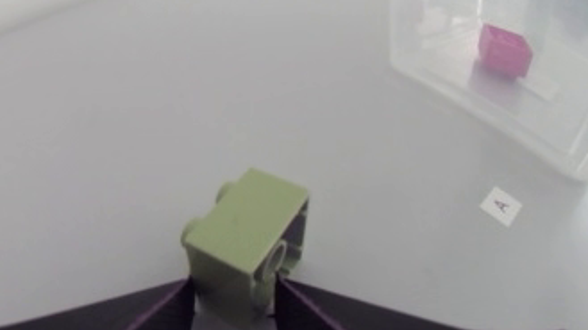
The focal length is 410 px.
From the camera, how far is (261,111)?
19.1 centimetres

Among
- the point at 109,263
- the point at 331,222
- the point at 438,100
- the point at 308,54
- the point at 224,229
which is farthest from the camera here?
the point at 308,54

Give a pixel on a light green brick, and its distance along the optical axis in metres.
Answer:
(251, 238), 0.093 metres

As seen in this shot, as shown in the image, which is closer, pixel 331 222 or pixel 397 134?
pixel 331 222

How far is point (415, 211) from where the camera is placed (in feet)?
0.485

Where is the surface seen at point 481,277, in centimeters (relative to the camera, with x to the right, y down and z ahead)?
(6.6, 3.8, 12.6)

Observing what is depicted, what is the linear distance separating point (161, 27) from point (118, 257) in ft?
0.663

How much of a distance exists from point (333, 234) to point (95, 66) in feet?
0.597

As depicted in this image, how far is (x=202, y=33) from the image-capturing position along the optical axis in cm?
26.2

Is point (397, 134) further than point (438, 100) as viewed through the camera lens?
No

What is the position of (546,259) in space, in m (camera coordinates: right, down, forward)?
(0.099, 0.035, 0.132)

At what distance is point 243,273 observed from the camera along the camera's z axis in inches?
3.45

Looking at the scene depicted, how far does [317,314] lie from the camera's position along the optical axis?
0.071m

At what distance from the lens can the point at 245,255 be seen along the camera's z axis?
9.0 cm

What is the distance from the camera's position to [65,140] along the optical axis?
0.554 feet

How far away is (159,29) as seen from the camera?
10.60 inches

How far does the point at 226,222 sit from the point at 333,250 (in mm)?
49

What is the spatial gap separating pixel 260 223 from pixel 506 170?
0.432 feet
